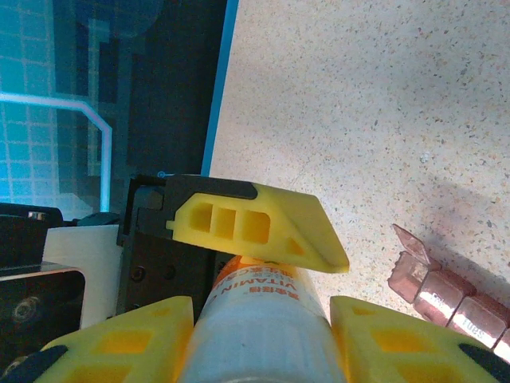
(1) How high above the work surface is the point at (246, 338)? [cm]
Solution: It's 22.9 centimetres up.
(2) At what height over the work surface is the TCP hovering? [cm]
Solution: The drop is 21.3 centimetres.
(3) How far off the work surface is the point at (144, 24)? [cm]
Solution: It's 14.9 centimetres up.
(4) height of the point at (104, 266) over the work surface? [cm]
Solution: Its height is 25.0 centimetres.
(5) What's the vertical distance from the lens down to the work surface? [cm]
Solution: The camera is at 26.1 centimetres.
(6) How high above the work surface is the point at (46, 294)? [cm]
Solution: Its height is 27.0 centimetres.
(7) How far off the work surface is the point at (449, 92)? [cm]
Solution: Its height is 0.0 centimetres.
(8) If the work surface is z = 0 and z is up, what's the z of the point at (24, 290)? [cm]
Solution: Its height is 27.5 centimetres.
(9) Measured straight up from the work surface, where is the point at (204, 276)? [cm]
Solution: It's 20.6 centimetres up.
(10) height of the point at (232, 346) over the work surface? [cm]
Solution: Its height is 23.2 centimetres.
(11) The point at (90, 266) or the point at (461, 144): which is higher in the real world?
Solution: It's the point at (90, 266).
